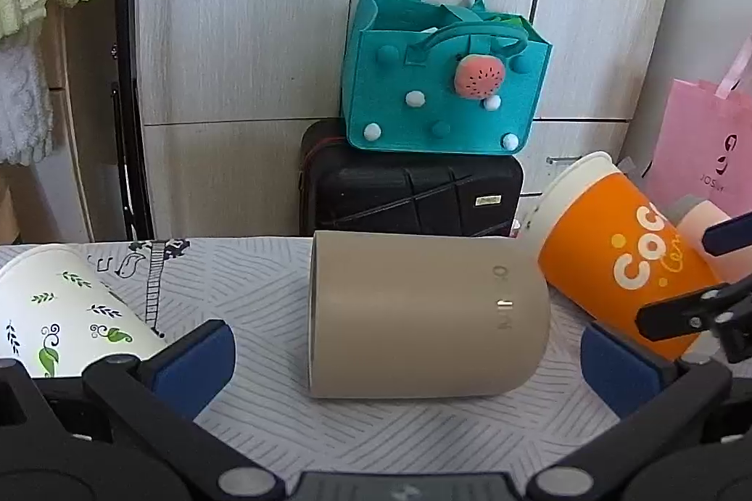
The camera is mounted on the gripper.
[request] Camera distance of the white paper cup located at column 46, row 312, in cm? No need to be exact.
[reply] around 18 centimetres
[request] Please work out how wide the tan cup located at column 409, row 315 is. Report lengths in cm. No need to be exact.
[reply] around 7 centimetres
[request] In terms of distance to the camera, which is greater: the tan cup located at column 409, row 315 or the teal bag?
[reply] the teal bag
